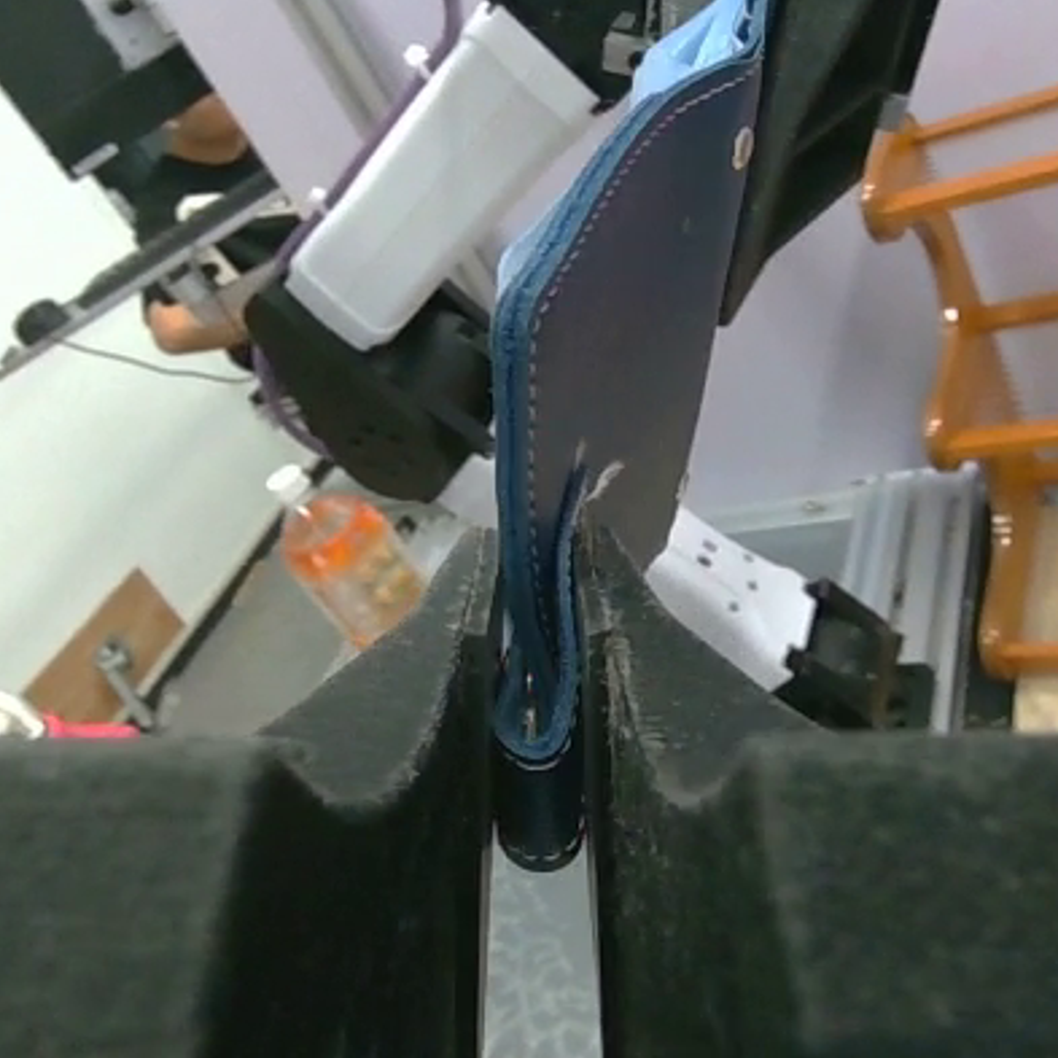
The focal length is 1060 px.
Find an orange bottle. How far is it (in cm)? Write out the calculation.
Location: (345, 555)
Edge pixels: (298, 581), (377, 512)
Size in the image = sqrt((377 - 298)^2 + (581 - 512)^2) = 105 px
Real size ≈ 9.0 cm
Distance = focal length * real size / size in the image = 1060 * 9.0 / 105 = 90.9 cm
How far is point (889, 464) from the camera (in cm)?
83.4
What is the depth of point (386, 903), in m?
0.053
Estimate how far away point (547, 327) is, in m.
0.125
